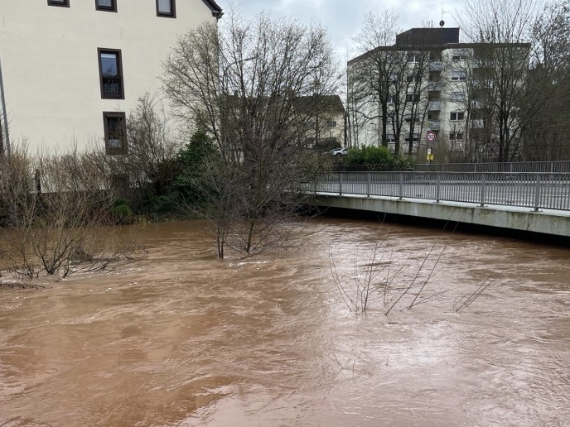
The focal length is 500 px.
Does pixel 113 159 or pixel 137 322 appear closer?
pixel 137 322

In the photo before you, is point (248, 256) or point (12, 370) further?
point (248, 256)

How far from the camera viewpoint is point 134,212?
2154cm

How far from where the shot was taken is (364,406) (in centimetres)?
483

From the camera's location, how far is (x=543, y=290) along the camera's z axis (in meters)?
9.45

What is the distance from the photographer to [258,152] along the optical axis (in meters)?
13.3

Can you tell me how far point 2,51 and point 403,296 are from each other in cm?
2044

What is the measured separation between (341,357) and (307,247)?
8.60 meters

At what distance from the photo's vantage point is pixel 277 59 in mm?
22400

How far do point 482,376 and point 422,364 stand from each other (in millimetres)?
615

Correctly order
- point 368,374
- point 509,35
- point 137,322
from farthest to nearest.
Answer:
point 509,35 → point 137,322 → point 368,374

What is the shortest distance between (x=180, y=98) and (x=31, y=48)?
6.92m

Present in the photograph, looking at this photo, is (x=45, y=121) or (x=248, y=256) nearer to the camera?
(x=248, y=256)

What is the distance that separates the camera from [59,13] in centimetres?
2193

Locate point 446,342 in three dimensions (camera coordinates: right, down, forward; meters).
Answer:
(2.04, 1.65, 6.56)

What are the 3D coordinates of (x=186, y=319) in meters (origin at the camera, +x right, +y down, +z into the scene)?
(-1.50, 1.63, 7.46)

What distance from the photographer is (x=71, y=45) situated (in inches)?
880

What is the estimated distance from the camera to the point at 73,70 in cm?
2250

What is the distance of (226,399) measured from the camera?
194 inches

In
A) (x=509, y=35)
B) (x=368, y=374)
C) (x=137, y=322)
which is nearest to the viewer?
(x=368, y=374)

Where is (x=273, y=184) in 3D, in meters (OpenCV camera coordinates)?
(-0.31, -0.75, 13.09)

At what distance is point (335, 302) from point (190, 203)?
14726 mm

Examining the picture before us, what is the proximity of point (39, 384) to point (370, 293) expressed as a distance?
19.0 ft
